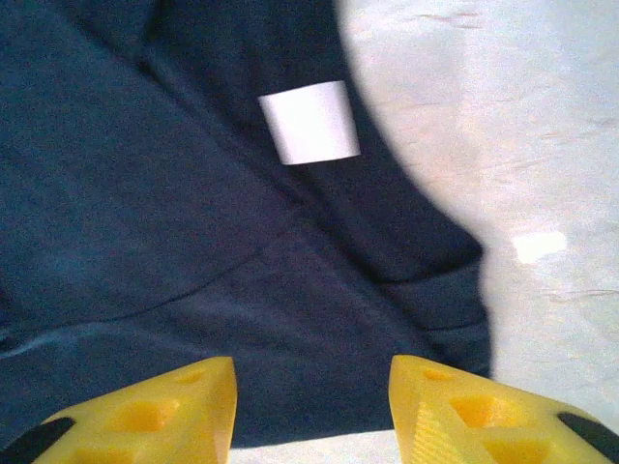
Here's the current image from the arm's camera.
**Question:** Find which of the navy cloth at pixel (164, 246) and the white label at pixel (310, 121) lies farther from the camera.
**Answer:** the navy cloth

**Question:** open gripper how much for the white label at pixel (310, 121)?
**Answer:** ~0.029 metres

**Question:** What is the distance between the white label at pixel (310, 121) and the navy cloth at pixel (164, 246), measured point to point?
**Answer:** ~0.086 metres

